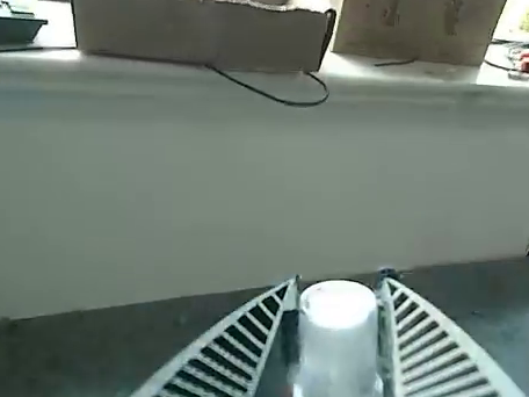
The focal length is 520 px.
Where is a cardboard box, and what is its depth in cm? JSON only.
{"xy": [188, 17], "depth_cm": 39.3}
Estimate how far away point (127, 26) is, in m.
0.386
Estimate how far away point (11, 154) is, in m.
0.420
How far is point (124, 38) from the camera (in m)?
0.391
